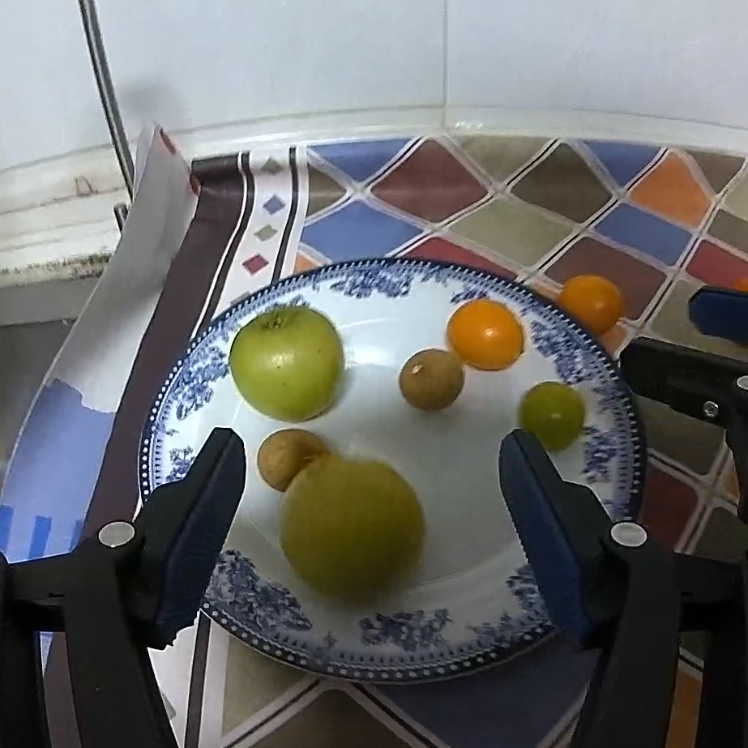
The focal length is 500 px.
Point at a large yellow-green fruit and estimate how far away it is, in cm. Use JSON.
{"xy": [352, 518], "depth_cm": 14.1}
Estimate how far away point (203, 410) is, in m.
0.218
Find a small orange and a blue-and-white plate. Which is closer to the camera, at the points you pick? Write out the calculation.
Small orange: pixel (483, 331), depth ≈ 22.7 cm
Blue-and-white plate: pixel (469, 605), depth ≈ 14.8 cm
Depths: 14.8 < 22.7
Closer: blue-and-white plate
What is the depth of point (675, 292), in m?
0.284
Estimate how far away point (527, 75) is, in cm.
35.5
